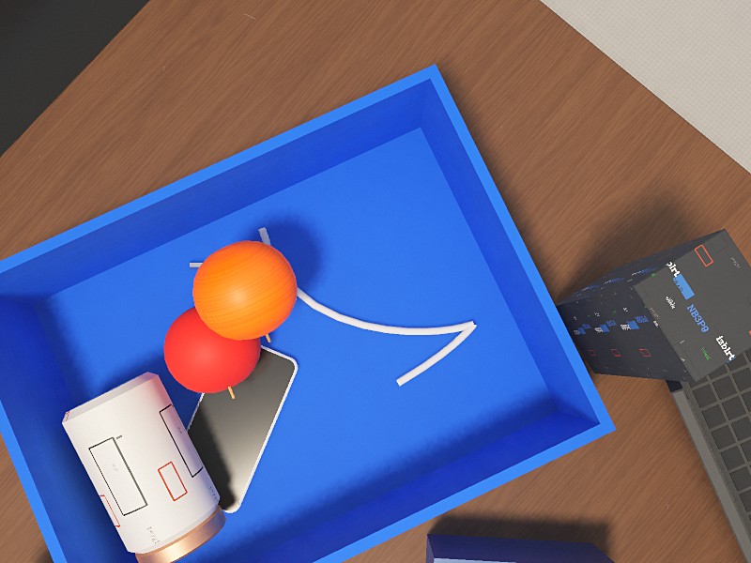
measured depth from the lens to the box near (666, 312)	43.8 centimetres
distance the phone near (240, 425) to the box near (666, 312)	36.2 centimetres
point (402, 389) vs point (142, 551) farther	point (402, 389)
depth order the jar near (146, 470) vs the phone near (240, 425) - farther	the phone
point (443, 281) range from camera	64.1 centimetres
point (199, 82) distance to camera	66.2 centimetres
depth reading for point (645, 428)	63.1 centimetres
